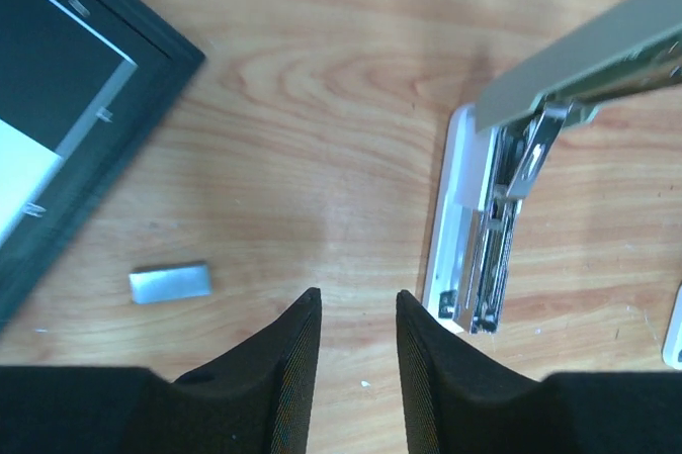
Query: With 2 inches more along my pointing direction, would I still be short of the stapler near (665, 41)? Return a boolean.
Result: false
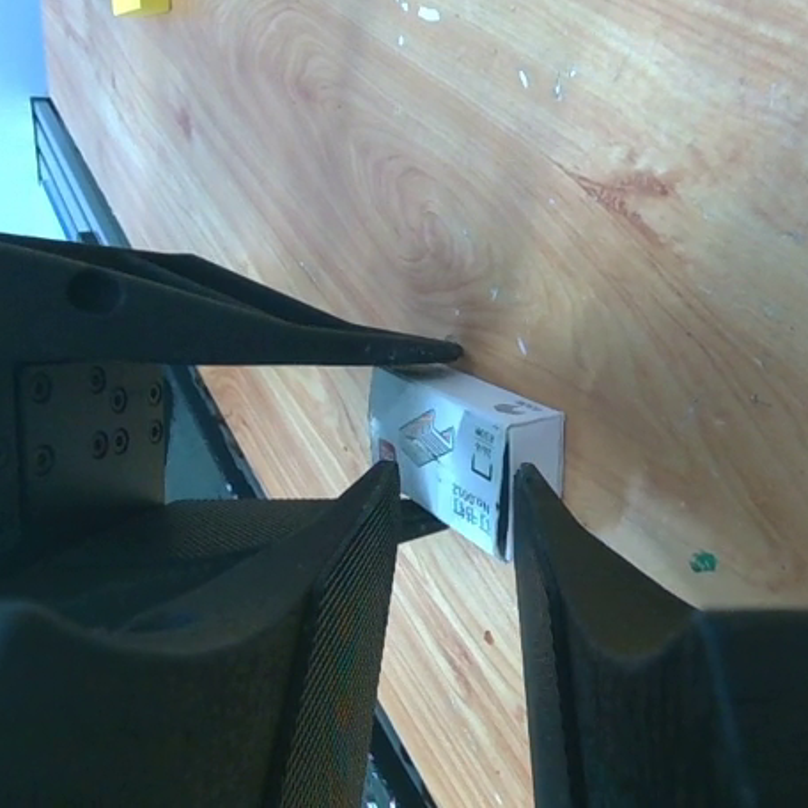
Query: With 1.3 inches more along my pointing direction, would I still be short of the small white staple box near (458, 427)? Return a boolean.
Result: false
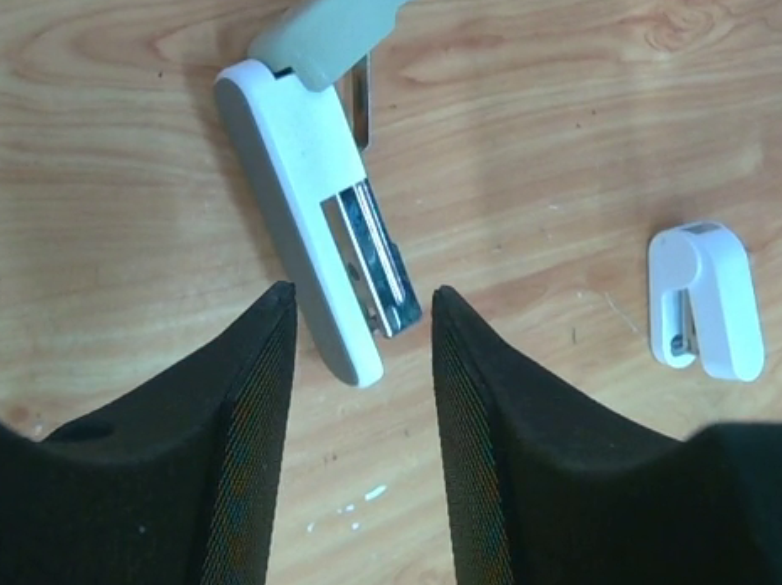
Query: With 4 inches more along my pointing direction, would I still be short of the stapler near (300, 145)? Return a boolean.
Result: false
